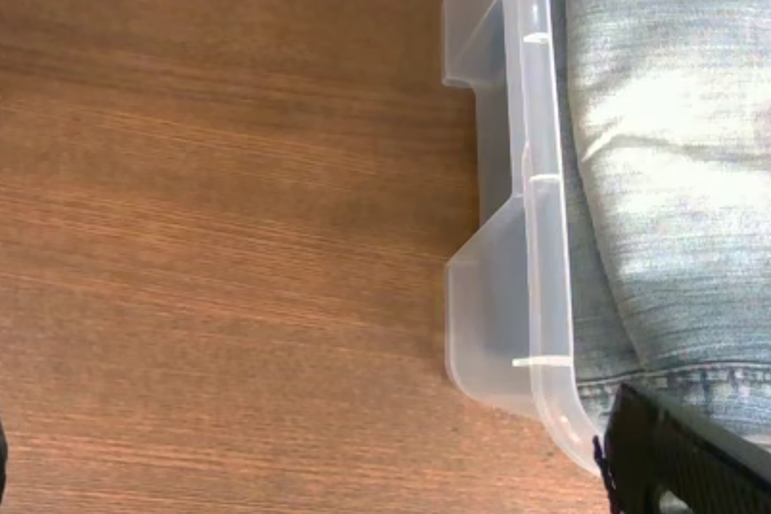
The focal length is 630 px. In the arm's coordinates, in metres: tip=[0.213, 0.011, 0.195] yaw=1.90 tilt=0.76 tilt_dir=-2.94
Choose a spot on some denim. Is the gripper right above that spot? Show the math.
Denim: at (741, 102)
Where the gripper would land: (252, 402)
Error right in the picture ≈ 0.182 m
Error up in the picture ≈ 0.114 m
Picture right, in the arm's axes = (cos(yaw), sin(yaw)) = (cos(1.90), sin(1.90)) = (-0.323, 0.946)
Picture up, in the arm's axes = (-sin(yaw), cos(yaw)) = (-0.946, -0.323)
Move = error right × picture right + error up × picture up = 0.182 × (-0.323, 0.946) + 0.114 × (-0.946, -0.323) = (-0.167, 0.135) m
Target = tip + move = (0.213, 0.011) + (-0.167, 0.135) = (0.046, 0.146) m
Length of the move = √((-0.167)² + 0.135²) = 0.215 m
Lined up (within 0.02 m)? 0.215 ≥ 0.02, so no
